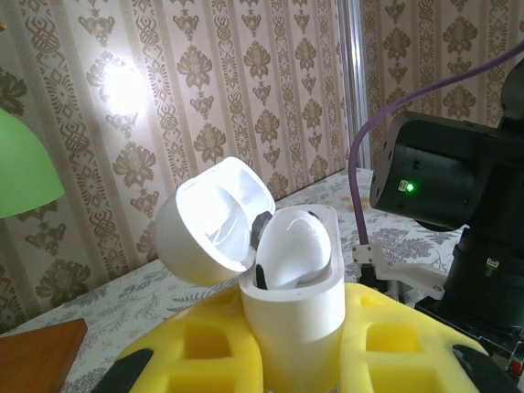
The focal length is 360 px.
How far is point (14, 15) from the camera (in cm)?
43.8
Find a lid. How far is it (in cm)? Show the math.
Pixel: (210, 221)
Endpoints: (188, 180), (242, 272)
Span in pixels = sqrt((242 - 188)^2 + (272 - 180)^2) = 107 px
Physical span: about 2.2 cm
Distance = focal length * physical span / span in pixels = 360 * 2.2 / 107 = 7.4 cm
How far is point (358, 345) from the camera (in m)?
0.063
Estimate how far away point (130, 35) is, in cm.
53.6
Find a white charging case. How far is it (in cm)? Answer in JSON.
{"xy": [297, 308], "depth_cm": 6.3}
